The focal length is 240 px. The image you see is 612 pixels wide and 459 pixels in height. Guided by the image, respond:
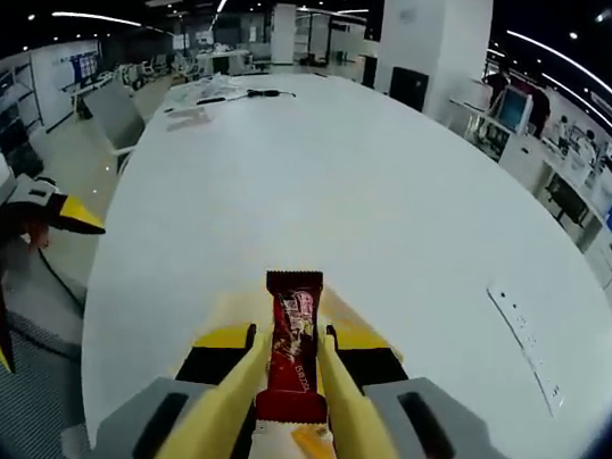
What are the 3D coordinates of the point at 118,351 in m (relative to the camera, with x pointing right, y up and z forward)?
(-0.215, -0.147, 0.189)

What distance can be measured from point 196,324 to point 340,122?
0.703m

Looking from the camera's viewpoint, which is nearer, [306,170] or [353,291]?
[353,291]

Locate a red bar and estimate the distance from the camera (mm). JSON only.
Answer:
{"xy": [292, 343], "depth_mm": 116}

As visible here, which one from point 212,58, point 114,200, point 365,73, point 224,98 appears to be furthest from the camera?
point 212,58

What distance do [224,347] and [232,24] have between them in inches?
279.83

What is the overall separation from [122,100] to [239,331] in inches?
65.44

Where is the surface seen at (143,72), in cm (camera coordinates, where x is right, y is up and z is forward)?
(-445.7, 437.0, 445.3)

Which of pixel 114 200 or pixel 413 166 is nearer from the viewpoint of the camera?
pixel 114 200

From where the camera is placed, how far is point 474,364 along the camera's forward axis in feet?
0.702

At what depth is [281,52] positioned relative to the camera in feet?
16.242

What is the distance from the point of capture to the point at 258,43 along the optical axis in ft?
15.384

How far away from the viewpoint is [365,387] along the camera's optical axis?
6.3cm

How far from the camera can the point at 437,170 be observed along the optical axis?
1.805ft

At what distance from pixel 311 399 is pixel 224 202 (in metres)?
0.352

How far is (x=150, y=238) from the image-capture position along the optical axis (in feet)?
1.039

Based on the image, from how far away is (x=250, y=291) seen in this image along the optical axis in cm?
27.8

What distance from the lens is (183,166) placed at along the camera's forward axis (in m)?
0.465
